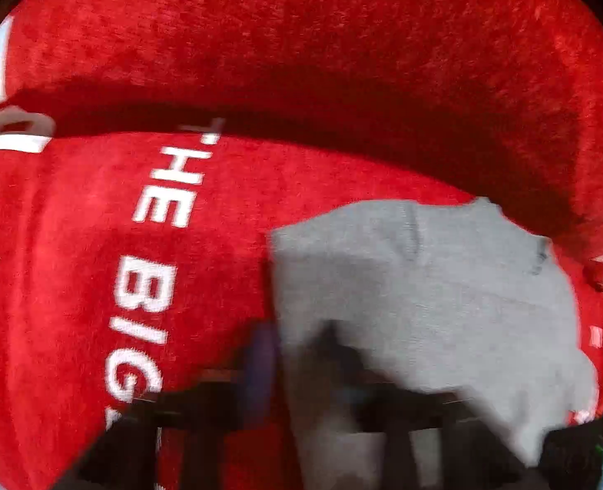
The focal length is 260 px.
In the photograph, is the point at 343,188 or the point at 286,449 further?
the point at 343,188

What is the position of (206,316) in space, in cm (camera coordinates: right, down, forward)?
(-5.5, 4.1, 13.5)

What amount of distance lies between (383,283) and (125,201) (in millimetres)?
182

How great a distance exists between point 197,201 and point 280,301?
0.273ft

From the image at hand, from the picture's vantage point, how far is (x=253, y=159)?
0.17m

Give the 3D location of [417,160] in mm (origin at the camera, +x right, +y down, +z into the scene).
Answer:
(103, -75, 199)

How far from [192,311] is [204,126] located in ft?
0.44

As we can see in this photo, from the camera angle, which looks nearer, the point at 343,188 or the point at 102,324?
the point at 102,324

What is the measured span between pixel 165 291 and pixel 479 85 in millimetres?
236

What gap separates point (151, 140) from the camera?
0.16 m

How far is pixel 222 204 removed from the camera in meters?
0.16

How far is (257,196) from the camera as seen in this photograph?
0.537 feet

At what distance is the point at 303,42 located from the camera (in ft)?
0.36

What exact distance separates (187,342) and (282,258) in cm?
7.6

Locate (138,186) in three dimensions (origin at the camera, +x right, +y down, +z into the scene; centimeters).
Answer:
(-11.3, -4.2, 14.6)

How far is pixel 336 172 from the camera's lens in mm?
184

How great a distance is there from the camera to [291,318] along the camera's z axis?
13.6 cm

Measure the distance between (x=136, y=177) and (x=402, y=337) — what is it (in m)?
0.21

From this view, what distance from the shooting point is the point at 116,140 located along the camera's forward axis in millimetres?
152

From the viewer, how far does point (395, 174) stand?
199 millimetres
